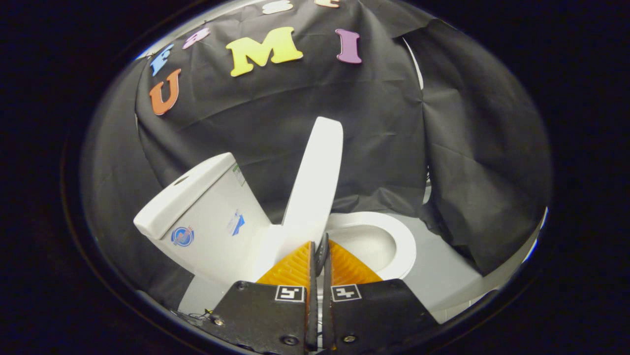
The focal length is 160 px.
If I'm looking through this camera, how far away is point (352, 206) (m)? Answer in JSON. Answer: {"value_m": 1.165}
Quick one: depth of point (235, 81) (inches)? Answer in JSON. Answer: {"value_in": 23.7}
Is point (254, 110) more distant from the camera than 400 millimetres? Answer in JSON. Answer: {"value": true}
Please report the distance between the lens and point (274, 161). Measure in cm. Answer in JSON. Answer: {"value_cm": 95.6}
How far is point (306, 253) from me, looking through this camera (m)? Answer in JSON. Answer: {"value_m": 0.119}
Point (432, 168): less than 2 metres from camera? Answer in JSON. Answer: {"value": true}
